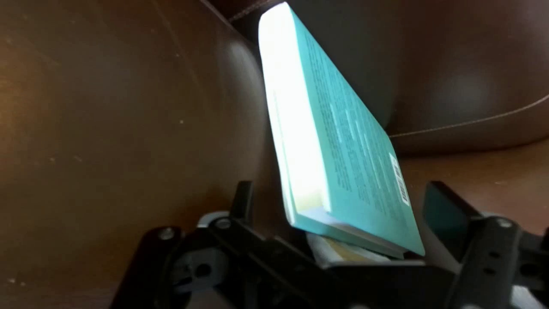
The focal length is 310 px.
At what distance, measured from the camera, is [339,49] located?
275 millimetres

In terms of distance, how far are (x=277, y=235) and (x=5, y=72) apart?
5.60 inches

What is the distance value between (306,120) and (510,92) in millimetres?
268

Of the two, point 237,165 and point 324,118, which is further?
point 324,118

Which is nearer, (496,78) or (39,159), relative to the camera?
(39,159)

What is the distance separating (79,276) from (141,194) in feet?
0.113

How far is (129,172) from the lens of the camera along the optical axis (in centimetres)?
12.4

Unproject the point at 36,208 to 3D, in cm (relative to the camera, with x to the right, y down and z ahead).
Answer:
(-7.7, 1.7, 10.0)

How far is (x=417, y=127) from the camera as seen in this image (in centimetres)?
40.0

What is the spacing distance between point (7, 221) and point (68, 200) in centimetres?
1.7

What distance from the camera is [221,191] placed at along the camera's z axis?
15.8 cm

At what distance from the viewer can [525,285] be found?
115 millimetres

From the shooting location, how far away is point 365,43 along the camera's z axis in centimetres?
26.8

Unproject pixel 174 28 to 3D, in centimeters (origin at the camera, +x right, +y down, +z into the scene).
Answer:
(-5.1, -6.3, 15.7)

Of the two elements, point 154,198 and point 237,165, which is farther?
point 237,165

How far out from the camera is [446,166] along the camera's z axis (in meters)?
0.459

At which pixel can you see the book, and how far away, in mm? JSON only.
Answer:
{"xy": [360, 141], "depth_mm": 257}

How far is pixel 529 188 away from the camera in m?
0.395
